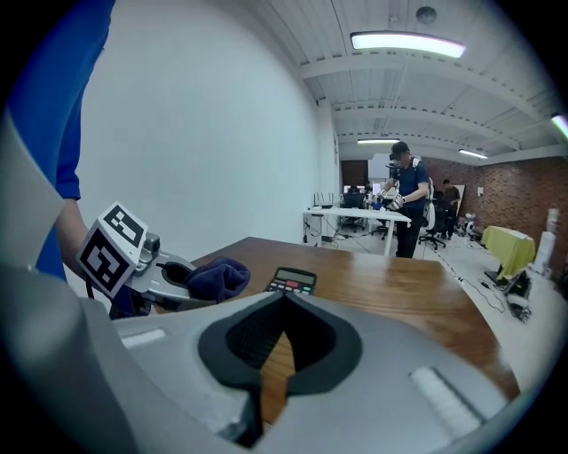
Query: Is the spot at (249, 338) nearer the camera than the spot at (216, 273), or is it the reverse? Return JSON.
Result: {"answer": "spot at (249, 338)"}
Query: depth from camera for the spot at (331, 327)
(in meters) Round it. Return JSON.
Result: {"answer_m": 0.06}
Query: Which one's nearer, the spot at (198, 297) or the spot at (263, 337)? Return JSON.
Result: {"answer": "spot at (263, 337)"}
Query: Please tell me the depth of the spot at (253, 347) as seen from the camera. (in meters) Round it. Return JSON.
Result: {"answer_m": 0.07}
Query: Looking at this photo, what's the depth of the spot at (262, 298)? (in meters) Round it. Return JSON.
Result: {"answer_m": 0.09}
